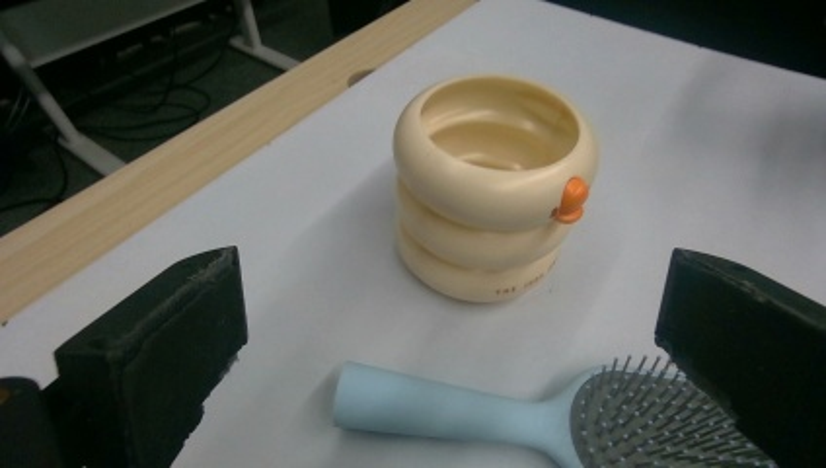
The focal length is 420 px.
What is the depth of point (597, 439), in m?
0.18
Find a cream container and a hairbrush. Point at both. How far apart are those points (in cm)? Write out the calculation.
Cream container: pixel (493, 145), depth ≈ 25.1 cm
Hairbrush: pixel (630, 416), depth ≈ 19.0 cm
Difference in the image plane ≈ 14.5 cm
Depth difference = 25.1 − 19.0 = 6.1 cm
Total distance = √(difference in the image plane² + depth difference²) = √(14.5² + 6.1²) = 15.7 cm
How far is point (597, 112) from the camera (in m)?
0.39
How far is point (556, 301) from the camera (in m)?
0.26
